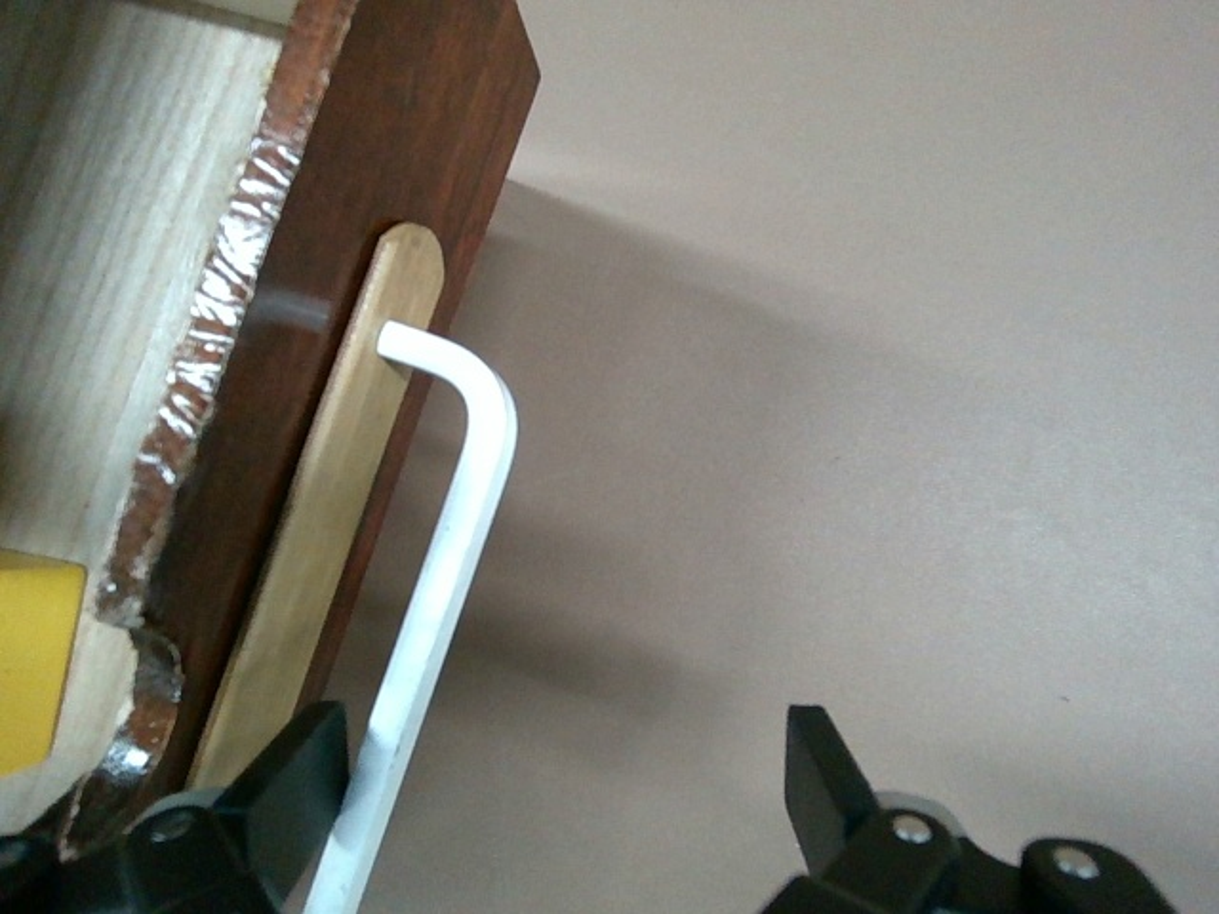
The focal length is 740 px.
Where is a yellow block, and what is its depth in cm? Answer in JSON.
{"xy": [37, 655], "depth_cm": 20.4}
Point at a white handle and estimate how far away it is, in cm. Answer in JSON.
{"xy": [450, 593], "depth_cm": 14.3}
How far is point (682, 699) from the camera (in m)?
0.279
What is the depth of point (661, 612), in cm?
28.3
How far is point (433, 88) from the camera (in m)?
0.153
